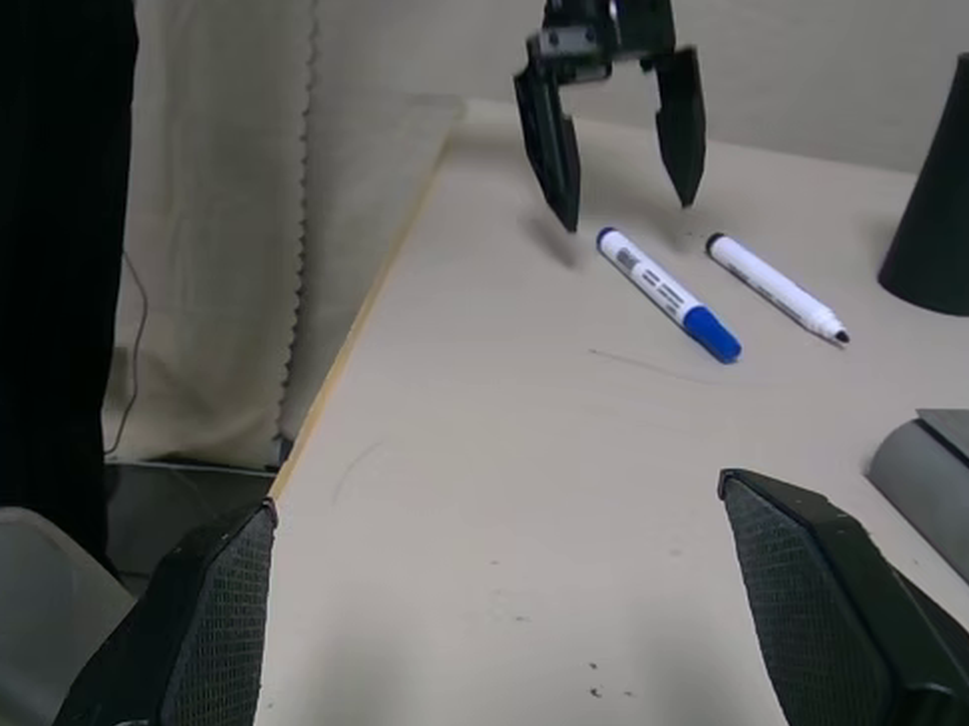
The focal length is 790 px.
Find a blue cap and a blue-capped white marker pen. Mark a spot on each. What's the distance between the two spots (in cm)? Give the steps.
Blue cap: at (702, 326), depth ≈ 32.8 cm
Blue-capped white marker pen: at (619, 250), depth ≈ 38.0 cm
Difference in the image plane ≈ 5.2 cm
Depth difference = 38.0 - 32.8 = 5.2 cm
Total distance = √(difference in the image plane² + depth difference²) = √(5.2² + 5.2²) = 7.4 cm
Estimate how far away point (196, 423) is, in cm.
111.5
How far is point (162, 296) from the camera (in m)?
1.014
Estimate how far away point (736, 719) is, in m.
0.191
